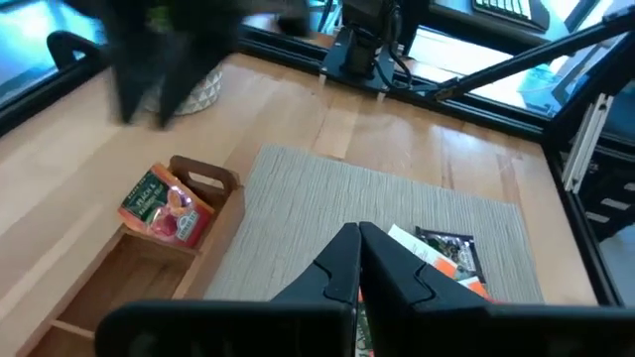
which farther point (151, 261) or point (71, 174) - Point (71, 174).
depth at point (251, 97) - 0.501 meters.
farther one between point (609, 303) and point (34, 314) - Point (609, 303).
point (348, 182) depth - 0.416 meters.
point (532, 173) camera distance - 0.508 meters.
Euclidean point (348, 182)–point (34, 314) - 0.327 meters.
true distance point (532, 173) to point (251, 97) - 0.460 meters.
